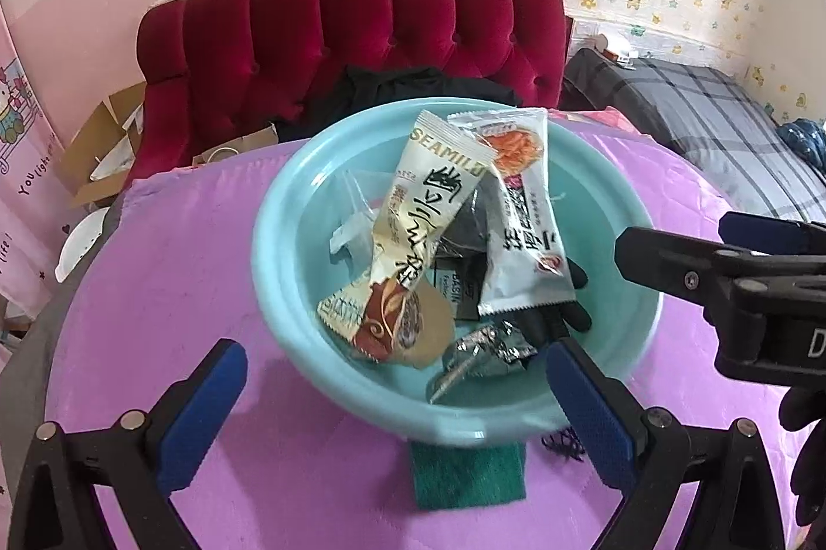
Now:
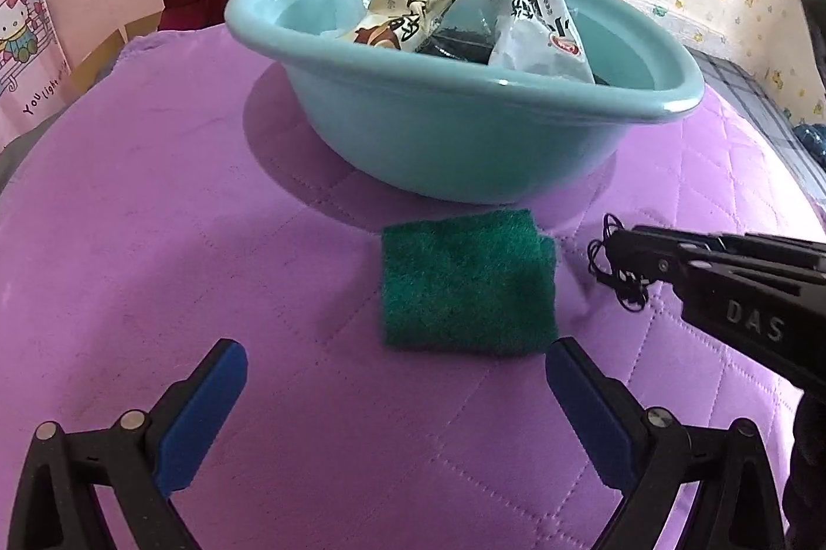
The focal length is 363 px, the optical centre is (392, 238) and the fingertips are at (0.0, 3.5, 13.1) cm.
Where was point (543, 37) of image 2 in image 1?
[531, 265]
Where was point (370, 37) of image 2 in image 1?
[383, 295]
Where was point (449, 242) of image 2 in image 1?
[456, 460]
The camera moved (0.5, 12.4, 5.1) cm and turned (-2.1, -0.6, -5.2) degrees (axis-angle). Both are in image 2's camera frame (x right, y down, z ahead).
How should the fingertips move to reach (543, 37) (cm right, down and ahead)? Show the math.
Match in image 1: (531, 265)
Lens distortion: too large to triangulate
Depth by eye ≈ 15.9 cm
Right of the camera ≈ 8.0 cm
Down from the camera ≈ -10.7 cm
From the fingertips = (right, down, depth) − fingertips = (8.0, -10.7, 15.9) − (0.0, 3.5, 13.1) = (8.0, -14.2, 2.8) cm
Would the fingertips close on that exact spot? no
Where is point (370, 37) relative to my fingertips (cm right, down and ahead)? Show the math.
Match in image 1: (383, 295)
Lens distortion: too large to triangulate
Depth by eye ≈ 15.9 cm
Right of the camera ≈ -1.1 cm
Down from the camera ≈ -10.0 cm
From the fingertips = (right, down, depth) − fingertips = (-1.1, -10.0, 15.9) − (0.0, 3.5, 13.1) = (-1.1, -13.5, 2.8) cm
Would the fingertips close on that exact spot? no
